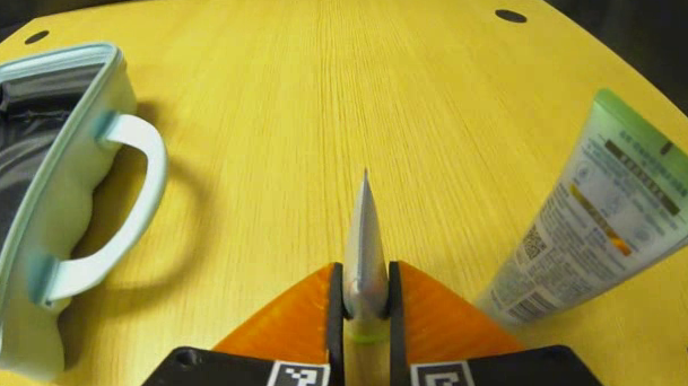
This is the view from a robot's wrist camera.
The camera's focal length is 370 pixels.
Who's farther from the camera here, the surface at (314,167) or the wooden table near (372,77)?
the wooden table near (372,77)

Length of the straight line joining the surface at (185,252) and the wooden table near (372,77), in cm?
24.7 cm

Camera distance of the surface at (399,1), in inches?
18.7 in

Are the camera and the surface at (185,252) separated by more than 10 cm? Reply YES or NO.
YES

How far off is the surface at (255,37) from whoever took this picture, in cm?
39.2 cm

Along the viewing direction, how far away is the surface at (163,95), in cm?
31.6 cm

